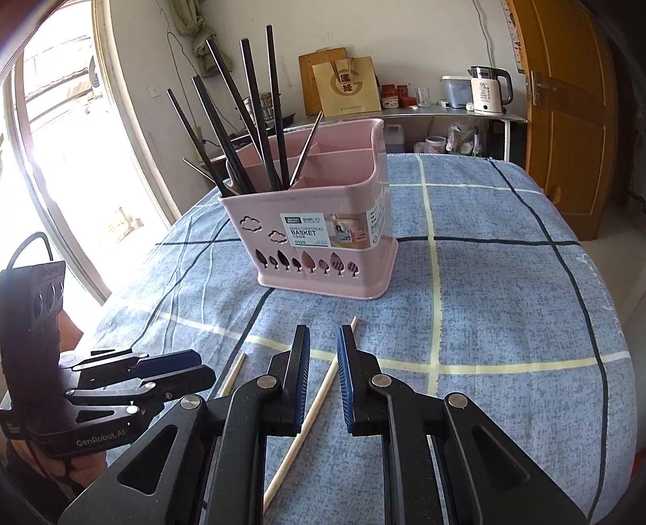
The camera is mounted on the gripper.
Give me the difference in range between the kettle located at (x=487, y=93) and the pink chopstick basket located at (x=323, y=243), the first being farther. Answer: 47.4 cm.
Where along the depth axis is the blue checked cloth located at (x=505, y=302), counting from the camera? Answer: 17.2 cm.
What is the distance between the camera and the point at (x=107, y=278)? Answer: 219.3 cm.
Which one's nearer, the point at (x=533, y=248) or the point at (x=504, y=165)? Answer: The point at (x=533, y=248).
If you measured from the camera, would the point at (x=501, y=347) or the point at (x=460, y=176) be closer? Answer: The point at (x=501, y=347).
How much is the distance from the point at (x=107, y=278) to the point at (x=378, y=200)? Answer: 332.3 cm.
